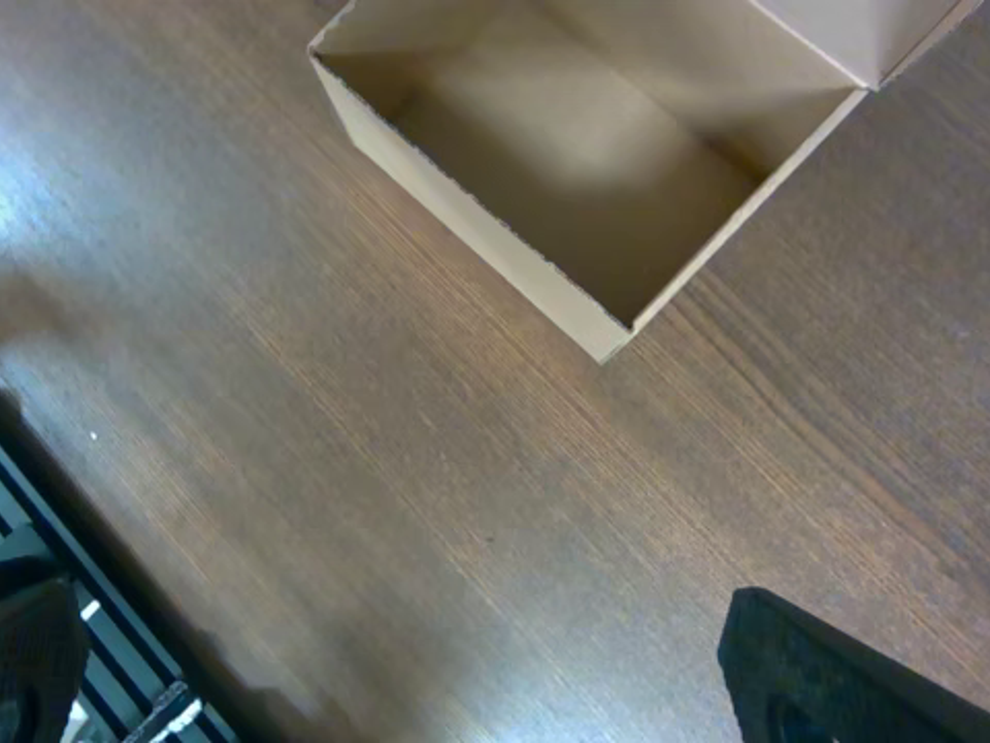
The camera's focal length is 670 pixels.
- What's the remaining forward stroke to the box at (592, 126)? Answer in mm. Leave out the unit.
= 330
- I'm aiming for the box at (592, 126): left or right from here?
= right
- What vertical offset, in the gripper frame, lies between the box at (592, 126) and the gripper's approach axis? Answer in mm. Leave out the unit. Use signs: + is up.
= 39
